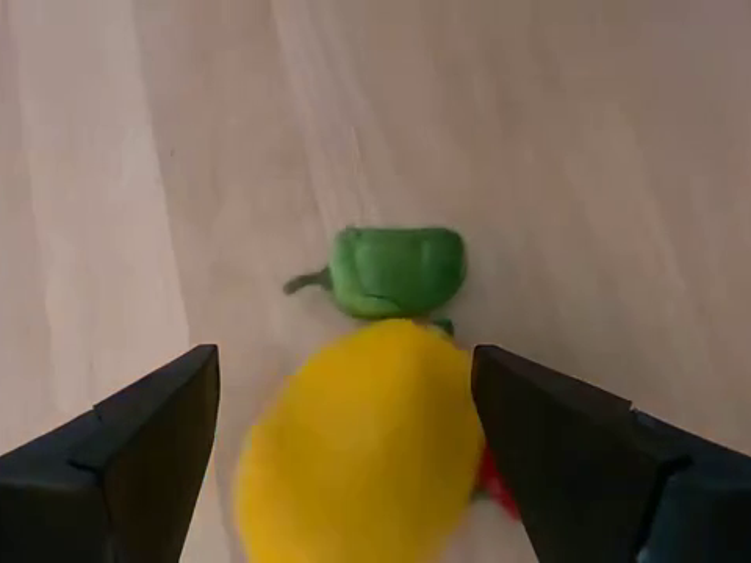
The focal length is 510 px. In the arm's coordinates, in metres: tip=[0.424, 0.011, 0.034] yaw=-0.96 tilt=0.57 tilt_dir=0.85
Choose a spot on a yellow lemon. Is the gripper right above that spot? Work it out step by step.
Yellow lemon: at (355, 474)
Where the gripper would land: (353, 375)
Error right in the picture ≈ 0.001 m
Error up in the picture ≈ -0.019 m
Picture right, in the arm's axes = (cos(yaw), sin(yaw)) = (cos(-0.96), sin(-0.96)) = (0.574, -0.819)
Picture up, in the arm's axes = (-sin(yaw), cos(yaw)) = (0.819, 0.574)
Move = error right × picture right + error up × picture up = 0.001 × (0.574, -0.819) + (-0.019) × (0.819, 0.574) = (-0.015, -0.012) m
Target = tip + move = (0.424, 0.011) + (-0.015, -0.012) = (0.409, -0.001) m
Distance to move = √((-0.015)² + (-0.012)²) = 0.019 m
Lined up (within 0.02 m)? 0.019 < 0.02, so yes
